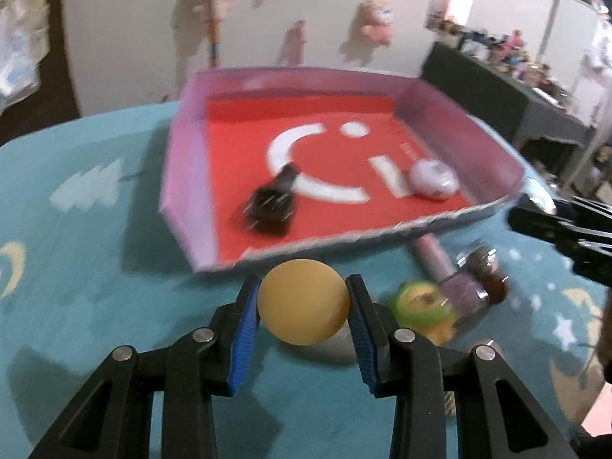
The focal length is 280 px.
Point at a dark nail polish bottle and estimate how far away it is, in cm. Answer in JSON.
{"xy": [271, 202], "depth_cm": 19.6}
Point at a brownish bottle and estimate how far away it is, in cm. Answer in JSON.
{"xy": [490, 274], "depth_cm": 17.8}
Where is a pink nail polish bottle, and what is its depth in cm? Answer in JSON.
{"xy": [452, 280], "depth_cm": 17.2}
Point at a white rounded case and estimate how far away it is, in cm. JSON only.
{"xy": [434, 180], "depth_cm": 24.3}
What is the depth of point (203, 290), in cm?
16.8
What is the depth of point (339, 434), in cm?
11.5
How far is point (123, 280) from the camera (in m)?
0.16
